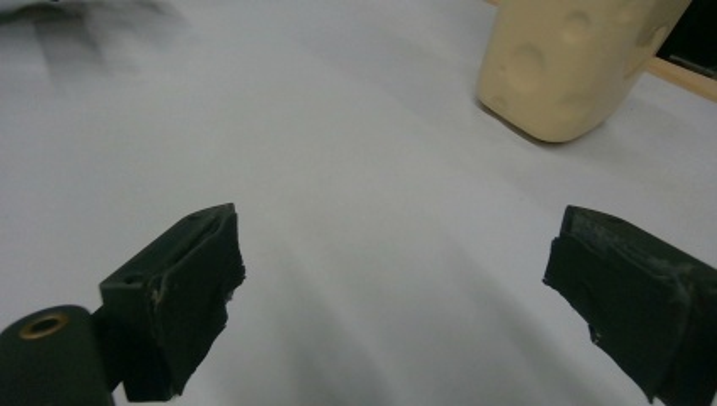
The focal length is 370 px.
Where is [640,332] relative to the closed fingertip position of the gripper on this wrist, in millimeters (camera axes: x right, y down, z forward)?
(43, 17, -45)

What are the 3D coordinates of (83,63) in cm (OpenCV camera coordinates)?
(-22.4, -11.4, 29.8)

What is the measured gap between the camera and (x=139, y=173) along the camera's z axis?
218 mm

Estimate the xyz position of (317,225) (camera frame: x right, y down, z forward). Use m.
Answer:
(-0.022, 0.013, 0.198)

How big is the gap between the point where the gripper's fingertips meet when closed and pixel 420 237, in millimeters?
87

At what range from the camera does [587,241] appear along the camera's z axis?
0.259ft

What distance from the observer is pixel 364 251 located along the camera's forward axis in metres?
0.19

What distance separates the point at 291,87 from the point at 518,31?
163mm

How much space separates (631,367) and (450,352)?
0.304ft

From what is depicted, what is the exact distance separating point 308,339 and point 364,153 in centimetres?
12.5

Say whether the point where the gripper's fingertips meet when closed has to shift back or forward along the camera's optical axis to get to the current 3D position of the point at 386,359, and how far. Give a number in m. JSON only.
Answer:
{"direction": "forward", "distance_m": 0.040}

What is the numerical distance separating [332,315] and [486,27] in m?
0.35

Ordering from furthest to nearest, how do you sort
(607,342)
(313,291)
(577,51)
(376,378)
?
(577,51), (313,291), (376,378), (607,342)

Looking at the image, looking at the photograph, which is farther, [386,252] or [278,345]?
[386,252]

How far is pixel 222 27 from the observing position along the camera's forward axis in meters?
0.35

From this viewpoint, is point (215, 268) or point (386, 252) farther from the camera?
point (386, 252)

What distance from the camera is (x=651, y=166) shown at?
244mm

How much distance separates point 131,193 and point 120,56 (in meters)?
0.17

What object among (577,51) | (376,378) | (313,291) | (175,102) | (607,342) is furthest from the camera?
(175,102)

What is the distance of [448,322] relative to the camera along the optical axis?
0.16m

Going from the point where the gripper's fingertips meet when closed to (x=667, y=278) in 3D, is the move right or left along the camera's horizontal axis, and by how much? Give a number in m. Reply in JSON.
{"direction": "right", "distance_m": 0.044}

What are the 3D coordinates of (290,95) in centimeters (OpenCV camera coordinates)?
(-5.2, -8.1, 28.0)

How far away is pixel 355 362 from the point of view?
0.15 metres

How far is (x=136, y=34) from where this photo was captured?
33.4 cm

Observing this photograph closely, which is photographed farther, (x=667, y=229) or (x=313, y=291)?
(x=667, y=229)

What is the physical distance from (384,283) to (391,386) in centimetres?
4.6

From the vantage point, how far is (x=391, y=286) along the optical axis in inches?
6.90
